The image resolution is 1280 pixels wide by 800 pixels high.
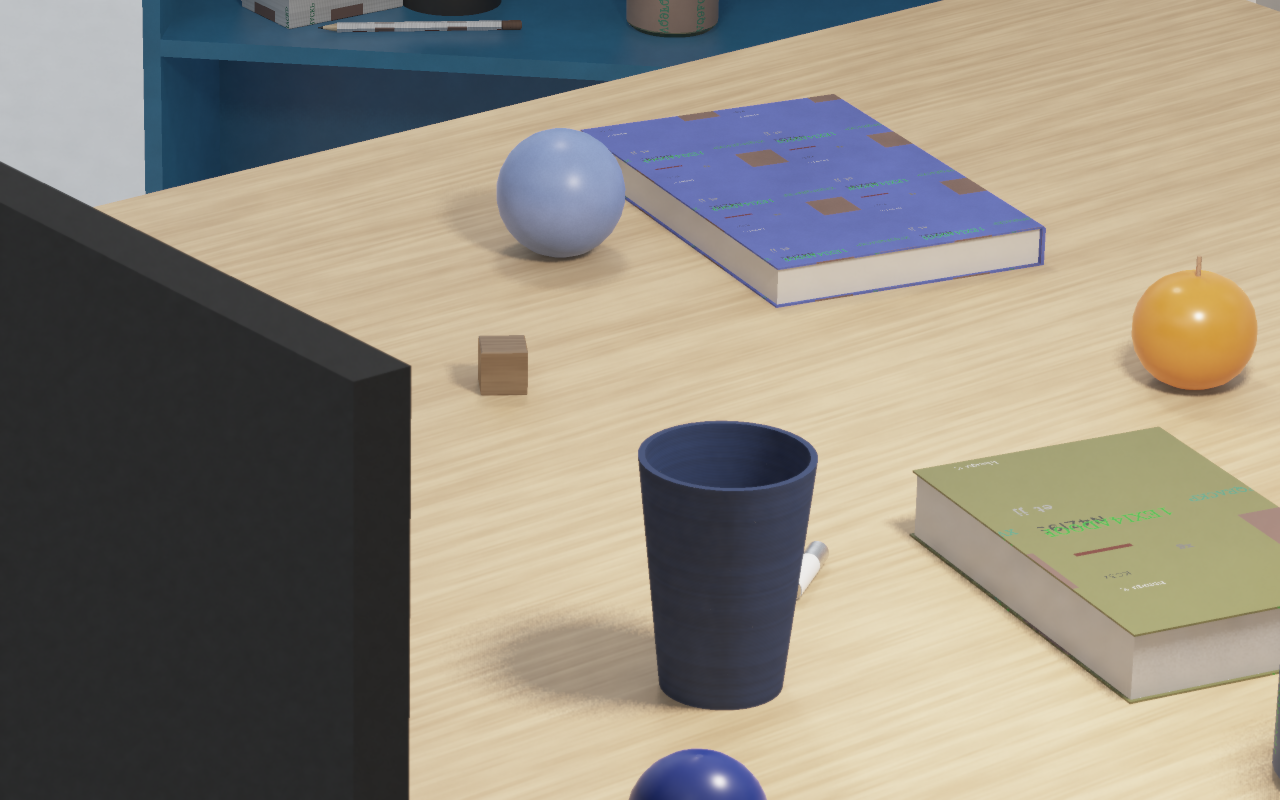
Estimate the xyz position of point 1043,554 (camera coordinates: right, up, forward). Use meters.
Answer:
(0.175, -0.067, 2.190)

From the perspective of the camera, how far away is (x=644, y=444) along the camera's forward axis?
2.11 m

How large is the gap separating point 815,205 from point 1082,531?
45.2 centimetres

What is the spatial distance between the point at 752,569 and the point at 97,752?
0.58m

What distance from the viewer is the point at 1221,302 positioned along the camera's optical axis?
7.969 feet

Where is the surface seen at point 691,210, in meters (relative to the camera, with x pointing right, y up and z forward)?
(0.027, 0.099, 2.622)

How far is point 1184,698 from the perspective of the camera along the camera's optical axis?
7.003 ft

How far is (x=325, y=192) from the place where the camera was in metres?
2.69

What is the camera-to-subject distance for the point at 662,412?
2416 millimetres

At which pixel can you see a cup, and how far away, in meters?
[724,556], 2.078 meters

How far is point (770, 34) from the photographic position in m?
3.61

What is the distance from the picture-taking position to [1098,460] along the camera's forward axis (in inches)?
90.12

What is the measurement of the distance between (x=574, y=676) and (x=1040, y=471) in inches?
10.34

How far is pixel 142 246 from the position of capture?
1.48 m

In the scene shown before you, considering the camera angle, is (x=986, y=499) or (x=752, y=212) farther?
(x=752, y=212)

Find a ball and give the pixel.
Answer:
(560, 192)

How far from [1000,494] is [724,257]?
0.38 m

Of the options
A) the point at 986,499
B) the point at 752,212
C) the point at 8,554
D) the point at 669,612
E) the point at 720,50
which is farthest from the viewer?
the point at 720,50

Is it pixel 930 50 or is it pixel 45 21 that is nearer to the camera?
pixel 930 50
